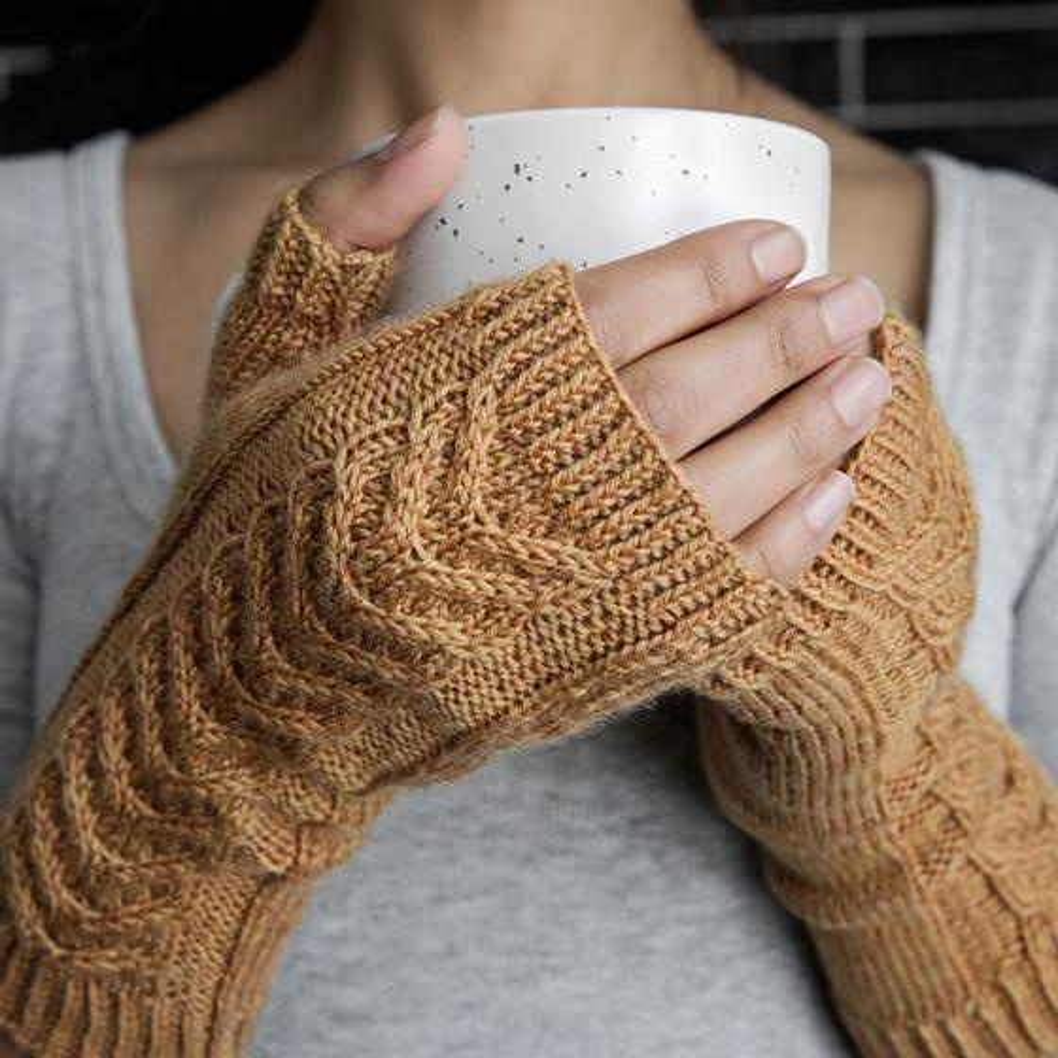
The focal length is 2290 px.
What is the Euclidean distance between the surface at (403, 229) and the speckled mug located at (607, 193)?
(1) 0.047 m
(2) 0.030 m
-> 1
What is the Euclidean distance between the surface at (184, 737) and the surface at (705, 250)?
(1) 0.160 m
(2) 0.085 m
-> 1
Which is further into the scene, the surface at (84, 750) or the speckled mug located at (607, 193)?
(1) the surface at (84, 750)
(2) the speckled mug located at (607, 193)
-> 1
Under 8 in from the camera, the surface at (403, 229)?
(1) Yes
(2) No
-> 2
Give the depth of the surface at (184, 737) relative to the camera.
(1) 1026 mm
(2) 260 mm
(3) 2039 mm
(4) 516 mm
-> 4
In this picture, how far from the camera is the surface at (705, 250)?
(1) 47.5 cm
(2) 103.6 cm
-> 1
